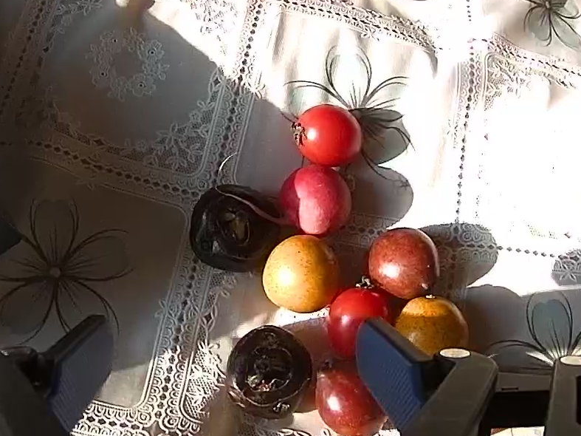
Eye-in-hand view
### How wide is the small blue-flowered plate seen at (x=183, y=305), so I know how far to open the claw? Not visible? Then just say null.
null

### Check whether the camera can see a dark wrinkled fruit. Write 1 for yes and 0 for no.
1

